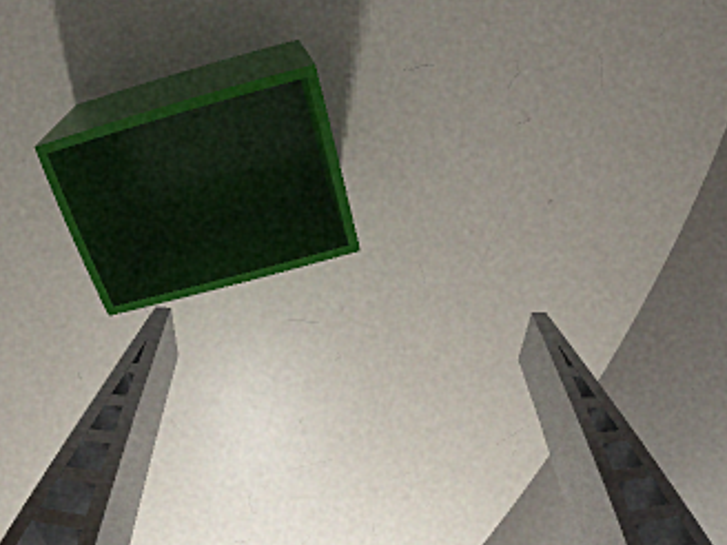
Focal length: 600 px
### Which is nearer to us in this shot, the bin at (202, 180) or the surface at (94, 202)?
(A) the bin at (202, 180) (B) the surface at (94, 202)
B

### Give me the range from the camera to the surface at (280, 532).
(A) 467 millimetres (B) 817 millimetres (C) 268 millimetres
A

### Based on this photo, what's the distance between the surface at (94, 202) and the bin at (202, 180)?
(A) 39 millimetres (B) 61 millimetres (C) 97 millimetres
B

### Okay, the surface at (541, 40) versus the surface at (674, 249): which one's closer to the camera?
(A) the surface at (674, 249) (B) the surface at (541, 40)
B

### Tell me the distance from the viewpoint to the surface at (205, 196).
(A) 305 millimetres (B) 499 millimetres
A

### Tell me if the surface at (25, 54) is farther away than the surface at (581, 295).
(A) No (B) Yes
A

